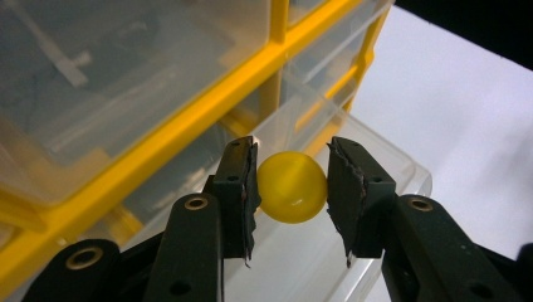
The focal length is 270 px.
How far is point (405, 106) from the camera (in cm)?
38.8
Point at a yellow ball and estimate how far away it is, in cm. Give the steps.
Location: (291, 178)
Opposite edges: (292, 151), (292, 223)
Size in the image = 223 - 151 = 72 px
True size ≈ 2.4 cm
Distance from the camera = focal length × true size / size in the image = 270 × 2.4 / 72 = 9.0 cm
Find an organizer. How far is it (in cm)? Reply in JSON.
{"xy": [118, 120], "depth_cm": 9.1}
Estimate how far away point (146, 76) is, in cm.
9.0
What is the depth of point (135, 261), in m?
0.064
